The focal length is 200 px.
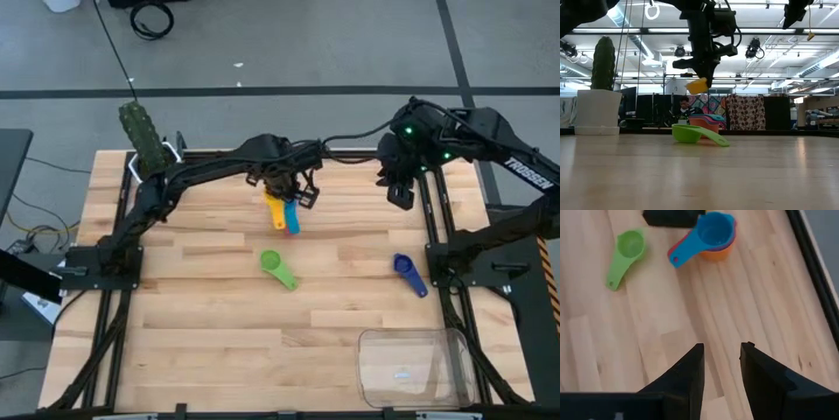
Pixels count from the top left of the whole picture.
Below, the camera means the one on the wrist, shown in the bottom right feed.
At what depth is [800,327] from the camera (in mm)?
403

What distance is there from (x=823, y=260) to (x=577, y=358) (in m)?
0.557

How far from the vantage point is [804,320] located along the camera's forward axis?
405mm

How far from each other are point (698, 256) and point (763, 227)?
0.526ft

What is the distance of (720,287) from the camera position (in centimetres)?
42.1

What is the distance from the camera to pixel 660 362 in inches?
15.80

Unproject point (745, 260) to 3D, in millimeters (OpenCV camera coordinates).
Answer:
(101, -117, 428)

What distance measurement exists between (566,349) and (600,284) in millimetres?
151

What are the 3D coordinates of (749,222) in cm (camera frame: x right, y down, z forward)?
(11.3, -20.9, 44.3)

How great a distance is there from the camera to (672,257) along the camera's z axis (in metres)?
0.382

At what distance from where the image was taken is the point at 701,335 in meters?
0.407

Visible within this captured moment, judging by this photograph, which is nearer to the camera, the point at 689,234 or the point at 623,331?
the point at 689,234

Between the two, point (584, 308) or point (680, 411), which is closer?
point (680, 411)

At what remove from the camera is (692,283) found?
42.5cm

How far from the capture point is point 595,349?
409mm

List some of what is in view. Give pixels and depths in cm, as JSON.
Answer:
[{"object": "light blue cup", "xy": [714, 233], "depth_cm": 38.2}]

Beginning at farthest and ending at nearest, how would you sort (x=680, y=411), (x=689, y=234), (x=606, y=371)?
1. (x=606, y=371)
2. (x=689, y=234)
3. (x=680, y=411)

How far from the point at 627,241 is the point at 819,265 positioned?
0.411 metres
